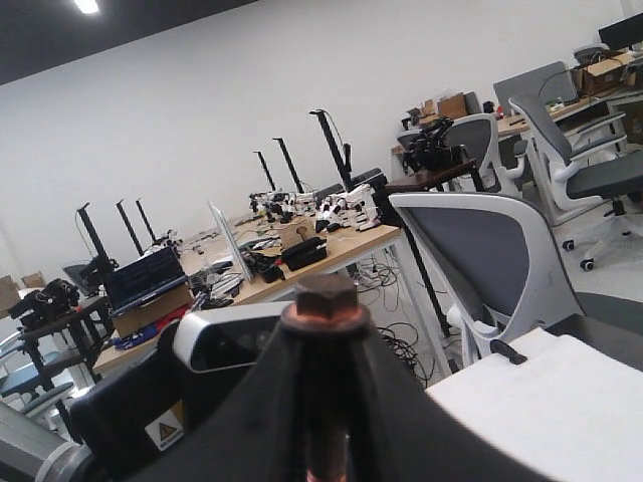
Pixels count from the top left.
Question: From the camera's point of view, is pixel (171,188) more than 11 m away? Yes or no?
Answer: no

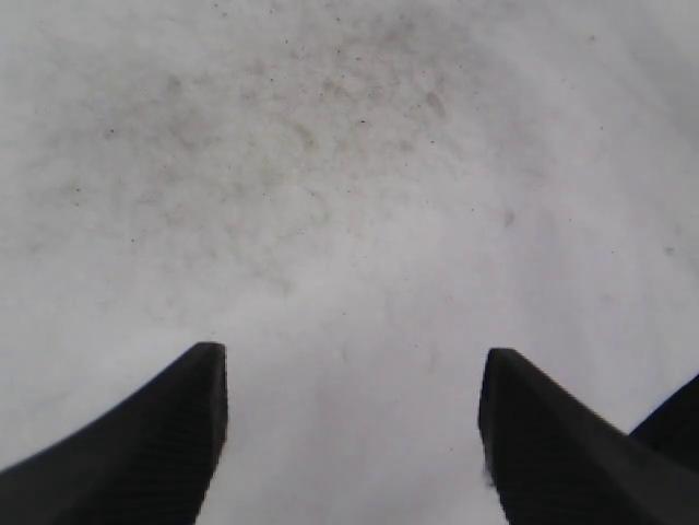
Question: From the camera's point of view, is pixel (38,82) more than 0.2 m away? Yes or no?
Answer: yes

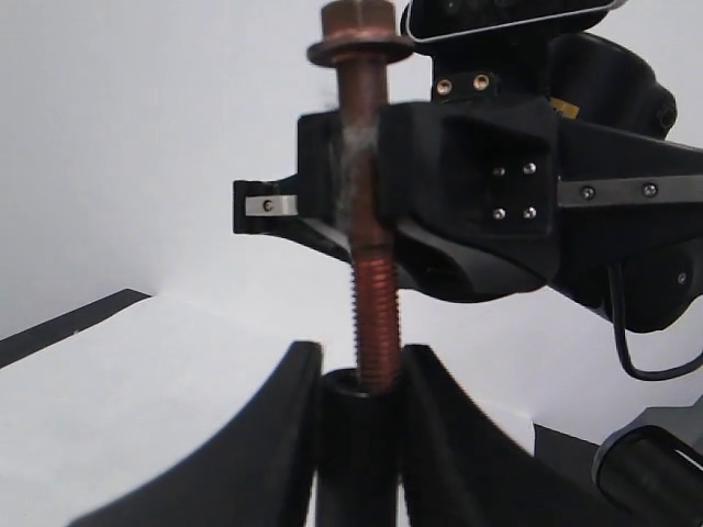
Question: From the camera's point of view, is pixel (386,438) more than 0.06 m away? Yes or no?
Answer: yes

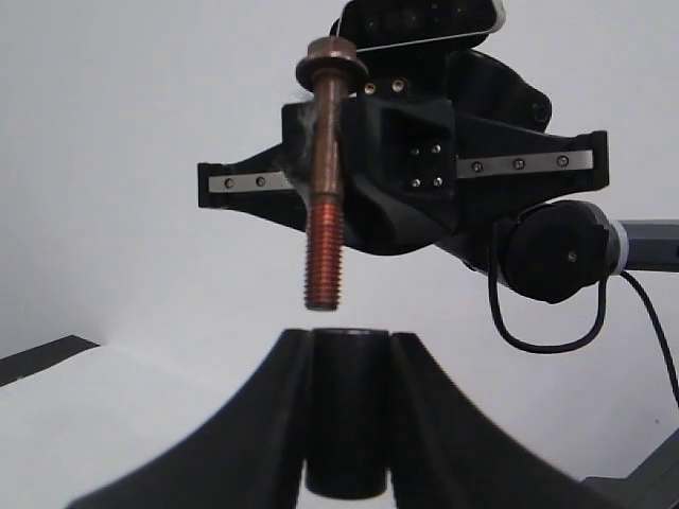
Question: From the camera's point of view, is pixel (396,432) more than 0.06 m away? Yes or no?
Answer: yes

